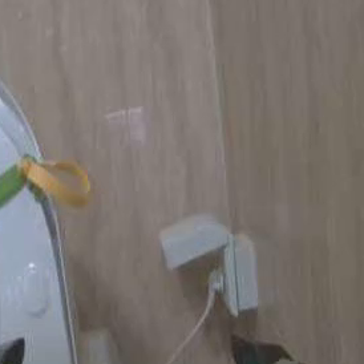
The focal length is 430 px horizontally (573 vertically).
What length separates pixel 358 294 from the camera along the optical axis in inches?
17.10

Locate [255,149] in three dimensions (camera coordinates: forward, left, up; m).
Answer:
(0.694, -0.111, 0.037)

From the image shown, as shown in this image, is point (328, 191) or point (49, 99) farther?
point (49, 99)

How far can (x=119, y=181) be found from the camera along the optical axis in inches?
32.74

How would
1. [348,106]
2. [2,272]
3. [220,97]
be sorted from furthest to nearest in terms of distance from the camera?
[220,97], [2,272], [348,106]

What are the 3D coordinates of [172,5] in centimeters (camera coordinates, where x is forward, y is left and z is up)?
(84.7, 2.2, 25.2)

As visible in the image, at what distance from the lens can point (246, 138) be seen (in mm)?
732

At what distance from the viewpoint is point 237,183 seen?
817mm

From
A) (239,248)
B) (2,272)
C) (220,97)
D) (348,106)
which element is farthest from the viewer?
(220,97)

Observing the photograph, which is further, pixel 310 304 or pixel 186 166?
pixel 186 166

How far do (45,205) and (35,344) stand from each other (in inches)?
5.00

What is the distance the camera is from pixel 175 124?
842mm

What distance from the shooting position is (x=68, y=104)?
825 mm

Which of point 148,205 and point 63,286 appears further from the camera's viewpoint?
point 148,205

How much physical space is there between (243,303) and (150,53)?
391mm

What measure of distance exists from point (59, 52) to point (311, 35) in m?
0.509

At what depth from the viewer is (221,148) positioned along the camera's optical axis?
2.786 feet

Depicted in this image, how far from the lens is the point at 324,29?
0.460m

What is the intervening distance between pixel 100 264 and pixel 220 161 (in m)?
0.276

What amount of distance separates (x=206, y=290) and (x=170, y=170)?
18.7 centimetres

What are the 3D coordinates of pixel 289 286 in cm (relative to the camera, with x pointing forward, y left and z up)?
(60.6, -14.3, -10.7)

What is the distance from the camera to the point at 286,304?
0.623 metres

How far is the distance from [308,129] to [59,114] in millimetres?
494
